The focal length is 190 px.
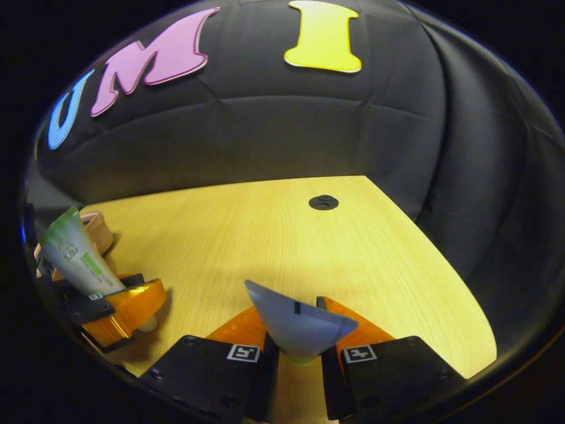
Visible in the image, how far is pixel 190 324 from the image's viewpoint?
14.3 cm

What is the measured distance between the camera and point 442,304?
0.121 metres

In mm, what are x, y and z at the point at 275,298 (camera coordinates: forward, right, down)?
(76, -4, 43)

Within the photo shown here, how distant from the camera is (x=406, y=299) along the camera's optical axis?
143 millimetres

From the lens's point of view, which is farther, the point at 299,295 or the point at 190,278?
the point at 190,278

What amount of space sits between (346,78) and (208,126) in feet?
1.040

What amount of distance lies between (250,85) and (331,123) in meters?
0.198

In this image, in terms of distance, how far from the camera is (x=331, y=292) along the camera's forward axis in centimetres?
17.2

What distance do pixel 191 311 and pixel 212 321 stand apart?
30 mm

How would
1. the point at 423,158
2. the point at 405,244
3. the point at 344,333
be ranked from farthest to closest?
the point at 423,158 > the point at 405,244 > the point at 344,333

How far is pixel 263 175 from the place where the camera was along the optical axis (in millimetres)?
447

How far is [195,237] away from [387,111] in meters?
0.500

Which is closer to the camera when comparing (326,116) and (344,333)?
(344,333)

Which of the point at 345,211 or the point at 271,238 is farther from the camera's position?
the point at 345,211

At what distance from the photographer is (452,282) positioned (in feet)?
0.456

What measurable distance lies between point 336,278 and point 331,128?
0.348 m

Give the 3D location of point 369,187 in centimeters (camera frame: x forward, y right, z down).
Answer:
(39.4, 19.6, -6.4)

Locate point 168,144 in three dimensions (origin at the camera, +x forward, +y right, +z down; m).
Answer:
(0.359, -0.271, -0.180)

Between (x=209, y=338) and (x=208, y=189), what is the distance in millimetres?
428

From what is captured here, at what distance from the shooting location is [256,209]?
13.58 inches

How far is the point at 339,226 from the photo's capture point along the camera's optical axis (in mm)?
276

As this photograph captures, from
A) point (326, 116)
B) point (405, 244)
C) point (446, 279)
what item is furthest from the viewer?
point (326, 116)

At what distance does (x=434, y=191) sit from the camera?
0.426 meters
